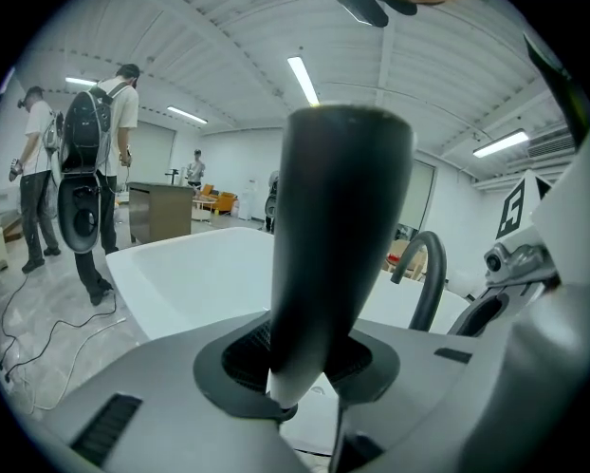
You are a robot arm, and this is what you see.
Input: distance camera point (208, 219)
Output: 296.4 cm
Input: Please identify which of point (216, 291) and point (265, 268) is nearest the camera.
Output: Point (216, 291)
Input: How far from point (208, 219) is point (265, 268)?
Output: 285.3 cm
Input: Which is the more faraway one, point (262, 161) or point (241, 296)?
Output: Point (262, 161)
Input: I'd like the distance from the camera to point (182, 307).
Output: 44.8 cm
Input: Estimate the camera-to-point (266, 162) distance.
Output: 382.7 cm
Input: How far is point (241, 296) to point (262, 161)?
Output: 404.2 cm
